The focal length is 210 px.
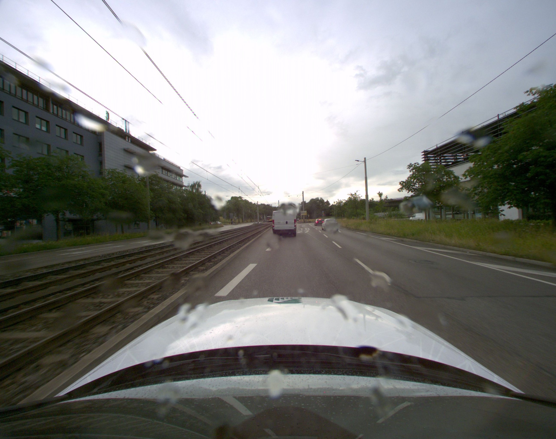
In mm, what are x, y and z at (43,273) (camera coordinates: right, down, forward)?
(-7686, 1759, 6712)

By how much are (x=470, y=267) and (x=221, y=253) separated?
8634 mm

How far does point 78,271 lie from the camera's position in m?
6.47

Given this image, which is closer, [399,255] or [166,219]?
[399,255]

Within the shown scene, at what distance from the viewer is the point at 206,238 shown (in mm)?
17083

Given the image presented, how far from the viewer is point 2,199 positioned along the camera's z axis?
18.6m

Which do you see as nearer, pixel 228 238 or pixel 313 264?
pixel 313 264

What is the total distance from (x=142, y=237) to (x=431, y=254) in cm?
3105

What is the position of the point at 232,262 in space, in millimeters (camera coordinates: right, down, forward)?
(-1696, 1474, 7112)

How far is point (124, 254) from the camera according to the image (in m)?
10.1

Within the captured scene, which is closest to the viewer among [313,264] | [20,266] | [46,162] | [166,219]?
[313,264]

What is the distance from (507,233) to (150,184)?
1733 inches

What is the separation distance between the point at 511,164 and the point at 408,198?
37.1 ft

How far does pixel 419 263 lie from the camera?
6353mm

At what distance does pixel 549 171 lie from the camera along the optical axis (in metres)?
8.71

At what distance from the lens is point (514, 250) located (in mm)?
7245

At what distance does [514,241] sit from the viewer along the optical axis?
26.1 feet

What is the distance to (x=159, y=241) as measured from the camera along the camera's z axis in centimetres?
1489

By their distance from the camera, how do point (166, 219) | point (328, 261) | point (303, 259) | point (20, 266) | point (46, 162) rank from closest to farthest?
point (328, 261)
point (303, 259)
point (20, 266)
point (46, 162)
point (166, 219)

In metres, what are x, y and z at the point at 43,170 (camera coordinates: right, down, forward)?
(-24.02, -4.81, 21.00)

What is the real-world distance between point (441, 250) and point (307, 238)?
772 cm

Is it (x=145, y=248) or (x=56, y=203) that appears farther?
(x=56, y=203)

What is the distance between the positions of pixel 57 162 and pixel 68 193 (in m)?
3.05
